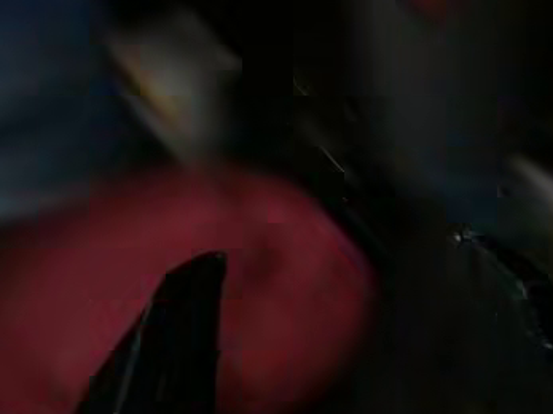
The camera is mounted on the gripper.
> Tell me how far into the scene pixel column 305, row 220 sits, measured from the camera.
33.5 cm.
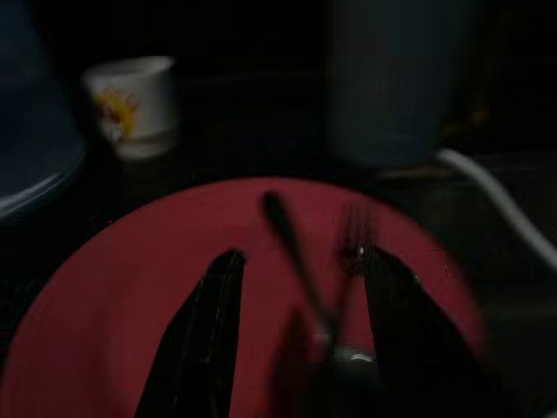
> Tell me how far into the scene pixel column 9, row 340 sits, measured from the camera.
18.5 cm.
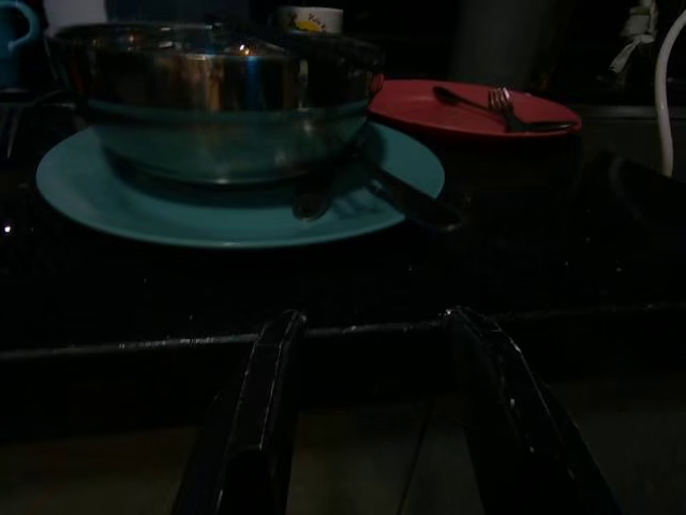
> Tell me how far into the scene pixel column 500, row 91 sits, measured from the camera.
47.1 cm.
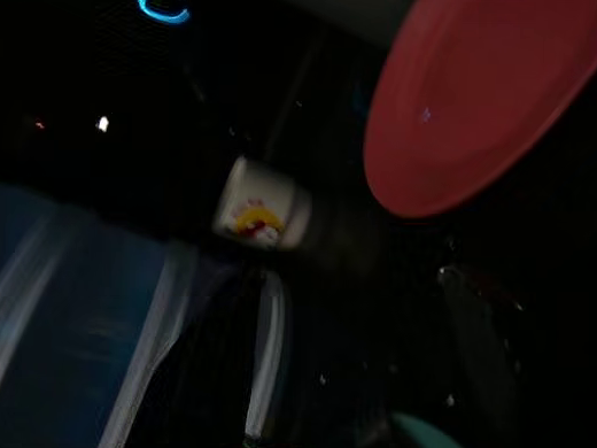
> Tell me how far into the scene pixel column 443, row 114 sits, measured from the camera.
29.3 cm.
